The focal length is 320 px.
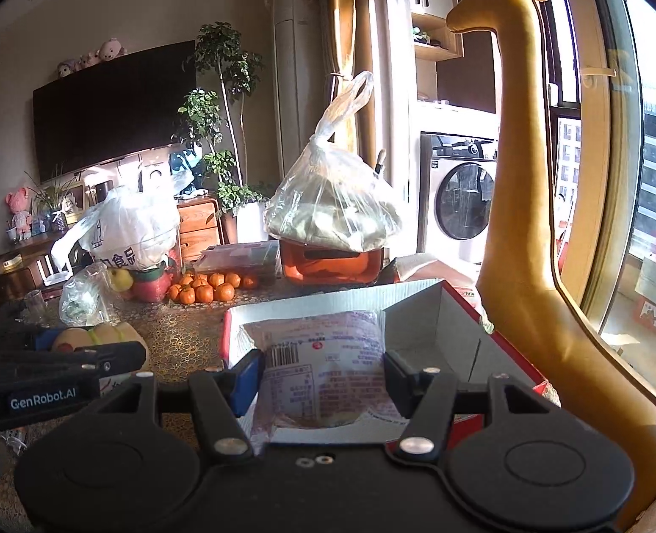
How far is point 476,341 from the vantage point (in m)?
0.319

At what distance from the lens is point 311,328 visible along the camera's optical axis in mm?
138

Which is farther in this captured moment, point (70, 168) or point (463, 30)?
point (70, 168)

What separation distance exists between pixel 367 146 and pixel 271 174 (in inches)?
24.40

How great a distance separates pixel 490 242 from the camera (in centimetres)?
59.7

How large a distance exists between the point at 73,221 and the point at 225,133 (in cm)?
115.9

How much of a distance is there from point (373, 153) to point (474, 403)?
156.7cm

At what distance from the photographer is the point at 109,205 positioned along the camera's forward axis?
0.484 metres

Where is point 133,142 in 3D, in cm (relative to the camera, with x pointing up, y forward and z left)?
(76.8, 154.0, 117.3)

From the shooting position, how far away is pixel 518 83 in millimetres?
440

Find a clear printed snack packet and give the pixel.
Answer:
(322,353)

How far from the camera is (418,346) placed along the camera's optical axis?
424 millimetres

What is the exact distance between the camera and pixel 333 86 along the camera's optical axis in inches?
53.29

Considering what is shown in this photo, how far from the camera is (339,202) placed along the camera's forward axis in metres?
0.505

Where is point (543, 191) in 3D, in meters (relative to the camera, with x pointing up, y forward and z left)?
(0.145, 0.479, -0.402)

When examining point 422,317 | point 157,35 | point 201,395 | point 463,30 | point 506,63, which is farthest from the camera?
point 157,35

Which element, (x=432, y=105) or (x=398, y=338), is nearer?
(x=398, y=338)

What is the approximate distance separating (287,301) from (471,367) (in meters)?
0.232
